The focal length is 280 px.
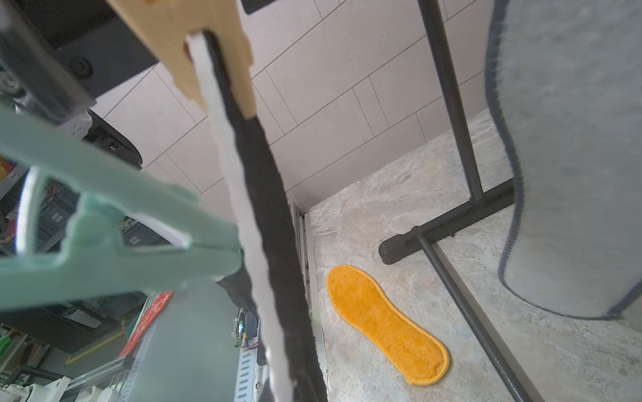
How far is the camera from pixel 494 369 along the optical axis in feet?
1.040

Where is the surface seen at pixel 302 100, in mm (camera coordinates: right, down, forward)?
(-47, -210, 657)

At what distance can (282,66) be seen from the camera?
0.619 metres

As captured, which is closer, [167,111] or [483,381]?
[483,381]

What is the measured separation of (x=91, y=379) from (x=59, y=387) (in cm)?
16.5

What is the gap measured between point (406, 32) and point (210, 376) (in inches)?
29.29

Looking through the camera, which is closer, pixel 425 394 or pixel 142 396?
pixel 425 394

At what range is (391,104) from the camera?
67.9cm

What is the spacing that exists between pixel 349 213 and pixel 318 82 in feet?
0.912

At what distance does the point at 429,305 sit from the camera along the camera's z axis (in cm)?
40.3

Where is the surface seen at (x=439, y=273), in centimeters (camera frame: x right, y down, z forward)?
(16.7, 10.0, 41.9)

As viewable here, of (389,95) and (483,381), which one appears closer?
(483,381)

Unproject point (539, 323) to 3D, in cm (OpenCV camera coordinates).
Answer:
(24.0, 12.8, 33.1)

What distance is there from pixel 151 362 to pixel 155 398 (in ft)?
0.390

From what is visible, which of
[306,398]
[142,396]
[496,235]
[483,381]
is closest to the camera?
[306,398]

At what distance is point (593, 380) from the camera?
0.921ft

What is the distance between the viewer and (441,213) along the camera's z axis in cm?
51.0

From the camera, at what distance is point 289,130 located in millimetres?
691

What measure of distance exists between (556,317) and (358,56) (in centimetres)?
52.7

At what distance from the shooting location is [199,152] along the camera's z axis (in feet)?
2.298

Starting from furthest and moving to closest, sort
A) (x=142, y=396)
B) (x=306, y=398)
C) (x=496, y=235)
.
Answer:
(x=142, y=396)
(x=496, y=235)
(x=306, y=398)

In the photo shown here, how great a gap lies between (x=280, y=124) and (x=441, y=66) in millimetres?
406

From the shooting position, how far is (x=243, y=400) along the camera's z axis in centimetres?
42.7
